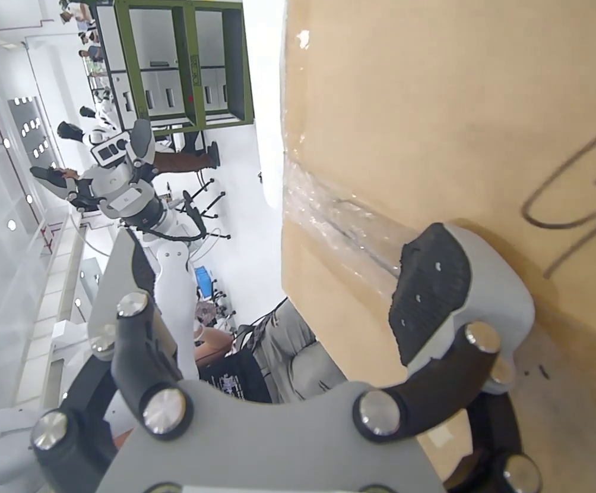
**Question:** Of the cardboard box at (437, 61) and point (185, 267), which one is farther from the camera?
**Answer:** Point (185, 267).

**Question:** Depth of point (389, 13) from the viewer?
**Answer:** 0.087 meters.

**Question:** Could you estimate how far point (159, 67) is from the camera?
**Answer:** 1.499 meters.

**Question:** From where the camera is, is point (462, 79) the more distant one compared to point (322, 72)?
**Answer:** No.

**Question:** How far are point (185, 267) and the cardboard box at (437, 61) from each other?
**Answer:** 0.472 meters.

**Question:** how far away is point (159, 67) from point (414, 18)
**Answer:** 1.919 meters.

